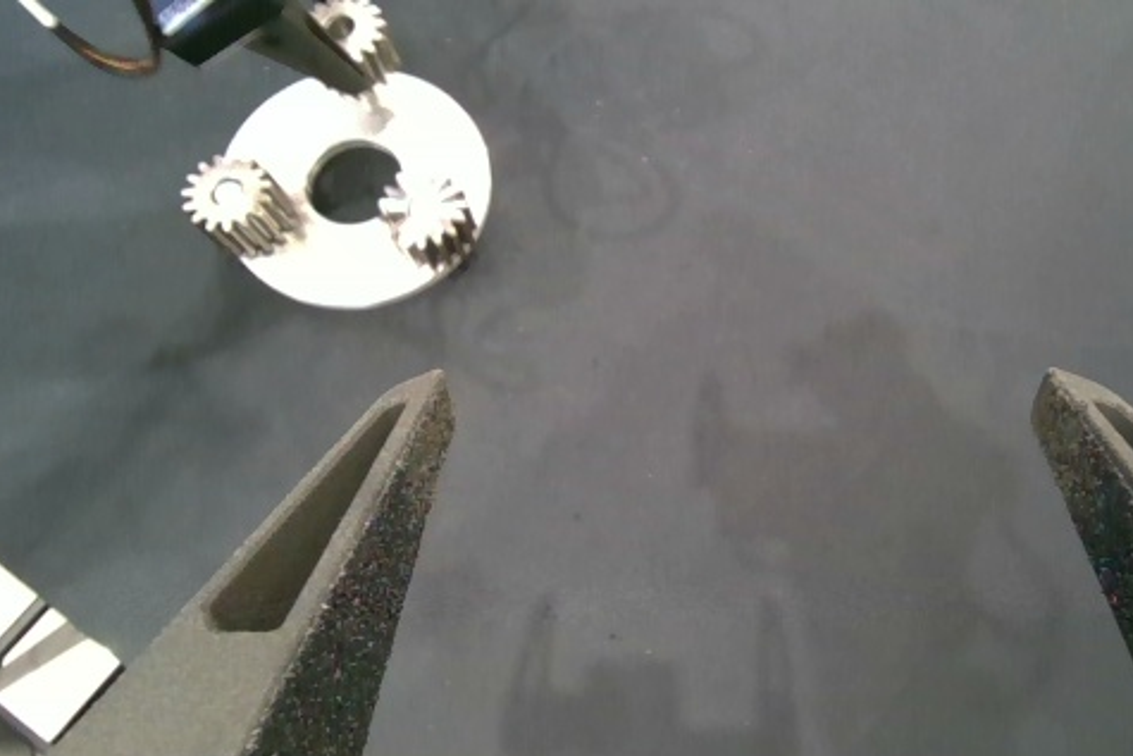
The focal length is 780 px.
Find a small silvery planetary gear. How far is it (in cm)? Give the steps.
Pixel: (239, 206)
Endpoints: (210, 235), (269, 176)
Apparent span = √((269 - 210)² + (235 - 176)²) = 83 px
Actual span ≈ 3.9 cm
Depth = focal length · actual span / apparent span = 780 · 3.9 / 83 = 36.7 cm
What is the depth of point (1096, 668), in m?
0.36
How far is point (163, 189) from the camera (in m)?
0.40
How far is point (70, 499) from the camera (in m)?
0.36
